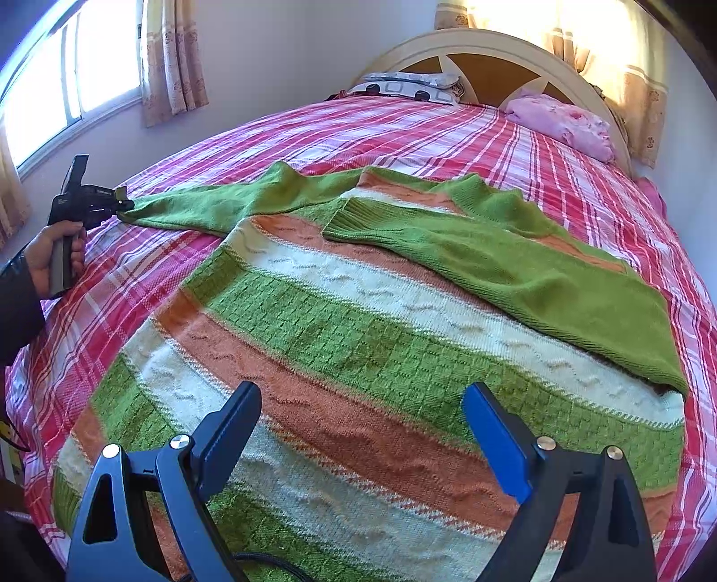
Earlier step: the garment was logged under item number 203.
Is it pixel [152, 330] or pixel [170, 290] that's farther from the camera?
pixel [170, 290]
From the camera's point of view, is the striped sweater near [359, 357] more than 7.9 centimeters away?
yes
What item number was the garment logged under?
The garment was logged under item number 203.
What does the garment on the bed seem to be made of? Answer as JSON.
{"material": "knitted yarn"}
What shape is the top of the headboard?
The top of the headboard is a rounded arch.
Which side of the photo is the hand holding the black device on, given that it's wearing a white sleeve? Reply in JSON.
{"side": "left", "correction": "the sleeve is dark, not white"}
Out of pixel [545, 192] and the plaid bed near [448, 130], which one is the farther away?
plaid bed near [448, 130]
